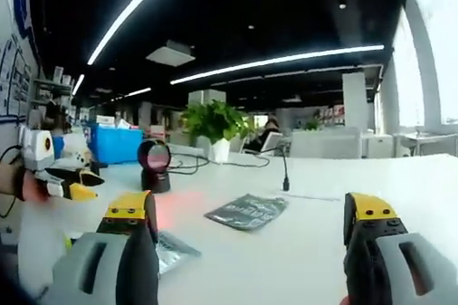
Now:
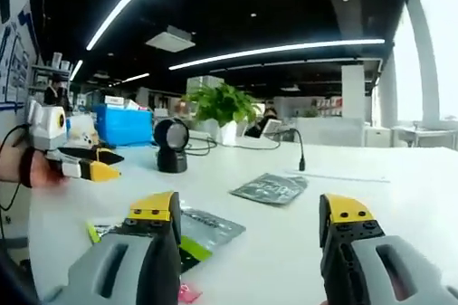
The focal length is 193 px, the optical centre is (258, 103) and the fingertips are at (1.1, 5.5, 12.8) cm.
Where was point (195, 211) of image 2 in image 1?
[162, 234]
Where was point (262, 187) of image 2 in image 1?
[238, 210]
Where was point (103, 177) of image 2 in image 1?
[82, 198]
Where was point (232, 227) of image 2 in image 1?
[187, 252]
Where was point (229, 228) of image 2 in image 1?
[186, 252]
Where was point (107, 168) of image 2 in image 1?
[84, 191]
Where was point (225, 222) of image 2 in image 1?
[184, 246]
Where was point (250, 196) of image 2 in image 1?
[223, 220]
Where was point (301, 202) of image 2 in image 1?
[277, 225]
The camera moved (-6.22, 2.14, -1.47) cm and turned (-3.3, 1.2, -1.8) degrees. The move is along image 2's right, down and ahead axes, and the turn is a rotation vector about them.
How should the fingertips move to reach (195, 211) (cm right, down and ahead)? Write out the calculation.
Match in image 1: (162, 234)
Lens distortion: too large to triangulate
Depth ≈ 22.8 cm
Right of the camera ≈ -8.7 cm
Down from the camera ≈ 15.1 cm
Offset = (right, down, depth) - fingertips = (-8.7, 15.1, 22.8) - (1.1, 5.5, 12.8) = (-9.8, 9.6, 10.0) cm
Would closing now pinch that exact spot? no
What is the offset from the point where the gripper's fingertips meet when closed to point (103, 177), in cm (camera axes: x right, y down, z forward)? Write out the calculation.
Match in image 1: (82, 198)
Lens distortion: too large to triangulate
Depth ≈ 19.4 cm
Right of the camera ≈ -22.3 cm
Down from the camera ≈ 10.7 cm
Offset = (right, down, depth) - fingertips = (-22.3, 10.7, 19.4) - (1.1, 5.5, 12.8) = (-23.4, 5.2, 6.6) cm
Would closing now pinch that exact spot? no
